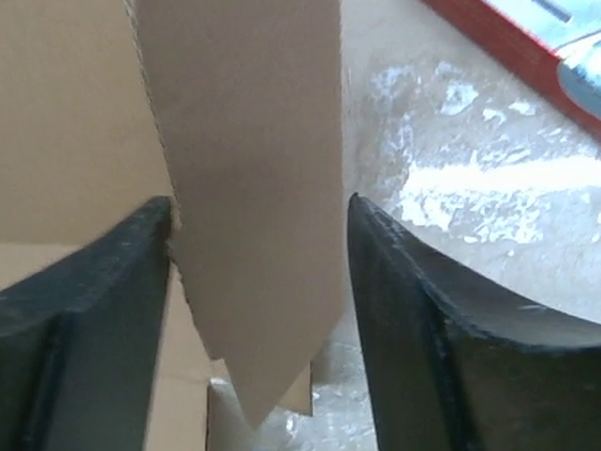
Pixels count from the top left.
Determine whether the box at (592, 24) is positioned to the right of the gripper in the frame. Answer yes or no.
Yes.
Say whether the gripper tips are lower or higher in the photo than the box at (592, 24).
The gripper tips are lower in the photo.
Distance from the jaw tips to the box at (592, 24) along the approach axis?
Measured along the approach axis, the fingertips are short of the box at (592, 24) by 7.8 centimeters.
